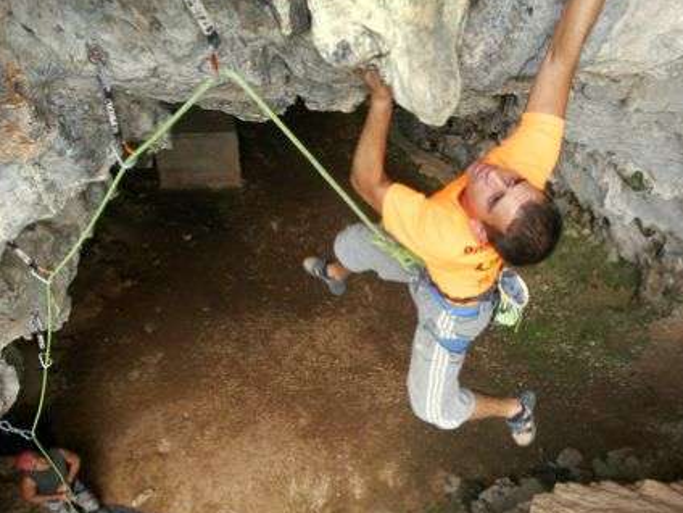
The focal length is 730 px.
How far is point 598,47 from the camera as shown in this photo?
3.79 metres

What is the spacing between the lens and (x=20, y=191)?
433 centimetres

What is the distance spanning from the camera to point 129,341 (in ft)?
22.7

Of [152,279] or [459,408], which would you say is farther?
[152,279]

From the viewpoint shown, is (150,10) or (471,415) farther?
(471,415)

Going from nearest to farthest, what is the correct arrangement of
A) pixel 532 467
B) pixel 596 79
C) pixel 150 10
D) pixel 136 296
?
1. pixel 150 10
2. pixel 596 79
3. pixel 532 467
4. pixel 136 296

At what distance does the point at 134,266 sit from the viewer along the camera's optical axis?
7.46 meters

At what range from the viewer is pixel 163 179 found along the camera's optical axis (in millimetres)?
8016

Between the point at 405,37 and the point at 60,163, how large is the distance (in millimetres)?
2429

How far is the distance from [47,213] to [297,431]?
112 inches

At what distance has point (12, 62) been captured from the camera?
391cm

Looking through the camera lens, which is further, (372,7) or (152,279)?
(152,279)

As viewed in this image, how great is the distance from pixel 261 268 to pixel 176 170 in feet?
4.90

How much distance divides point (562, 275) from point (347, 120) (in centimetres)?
314

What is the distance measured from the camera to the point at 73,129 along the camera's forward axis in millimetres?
4361

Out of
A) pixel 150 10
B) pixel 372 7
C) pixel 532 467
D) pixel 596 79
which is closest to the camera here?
pixel 372 7

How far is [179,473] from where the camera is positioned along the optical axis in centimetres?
619

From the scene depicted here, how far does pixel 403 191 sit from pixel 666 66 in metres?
1.79

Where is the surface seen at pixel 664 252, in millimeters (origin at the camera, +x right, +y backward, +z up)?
(3040, -6638, 38)

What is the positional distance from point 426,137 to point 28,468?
498cm

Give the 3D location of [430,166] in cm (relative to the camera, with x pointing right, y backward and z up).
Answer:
(100, -809, 100)

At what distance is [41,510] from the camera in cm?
612

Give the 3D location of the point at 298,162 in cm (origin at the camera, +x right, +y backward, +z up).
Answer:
(-46, -828, 106)
